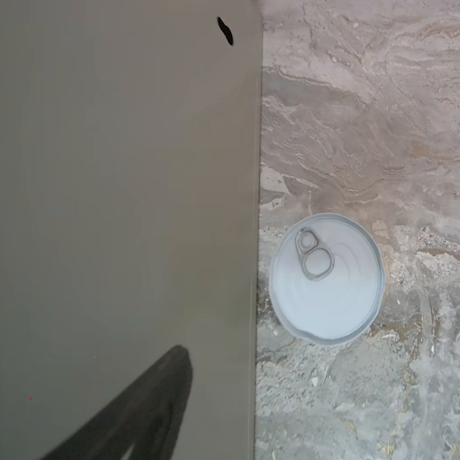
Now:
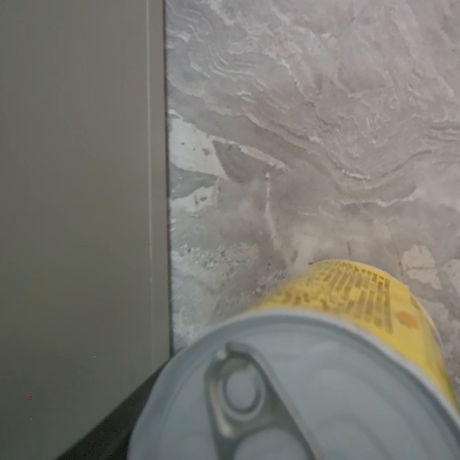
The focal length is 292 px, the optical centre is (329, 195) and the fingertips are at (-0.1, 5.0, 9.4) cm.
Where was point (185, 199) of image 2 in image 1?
[267, 204]
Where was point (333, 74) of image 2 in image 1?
[341, 146]
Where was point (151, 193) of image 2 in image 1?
[253, 199]
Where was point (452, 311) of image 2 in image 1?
[394, 248]
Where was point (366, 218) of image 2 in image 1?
[356, 209]
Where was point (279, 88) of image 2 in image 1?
[315, 152]
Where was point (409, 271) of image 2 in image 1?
[375, 232]
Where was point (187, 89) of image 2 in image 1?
[271, 153]
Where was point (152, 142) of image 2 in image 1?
[253, 177]
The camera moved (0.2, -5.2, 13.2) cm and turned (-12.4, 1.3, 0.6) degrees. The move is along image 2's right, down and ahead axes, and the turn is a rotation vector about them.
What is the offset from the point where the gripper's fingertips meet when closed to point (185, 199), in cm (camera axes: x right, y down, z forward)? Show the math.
In image 1: (267, 204)
Lens distortion: small
With the camera's turn undone = (267, 204) rotated by (12.4, -1.3, -0.6) degrees = (259, 141)
Shift in x = 259 - 185 = 74 px
Pixels from centre = 259 - 329 = -70 px
Depth = (focal length * move right - pixels from centre * move ahead) / shift = (292 * 0.2 - (-70) * 13.2) / 74 = (58.4 - (-924)) / 74 = 982.4 / 74 = 13.3 cm
Right of the camera = (x - centre x) * depth / focal length = (185 - 329) * 13.3 / 292 = -6.6 cm
Down from the camera = (y - centre y) * depth / focal length = (199 - 195) * 13.3 / 292 = 0.2 cm
From the fingertips = (right, down, depth) - fingertips = (-6.6, 0.2, 13.3) - (-0.1, 5.0, 9.4) = (-6.5, -4.8, 3.9) cm
Would closing now pinch that exact spot? no
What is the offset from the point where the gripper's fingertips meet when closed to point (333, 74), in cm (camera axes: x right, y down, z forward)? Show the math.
In image 1: (341, 146)
Lens distortion: small
With the camera's turn undone = (341, 146) rotated by (12.4, -1.3, -0.6) degrees = (334, 77)
Shift in y = 77 - 74 = 3 px, too small to triangulate
Estimated depth ~ 12.2 cm
Right of the camera ~ 0.1 cm
Down from the camera ~ -4.8 cm
From the fingertips = (right, down, depth) - fingertips = (0.1, -4.8, 12.2) - (-0.1, 5.0, 9.4) = (0.2, -9.8, 2.8) cm
Would closing now pinch that exact spot? no
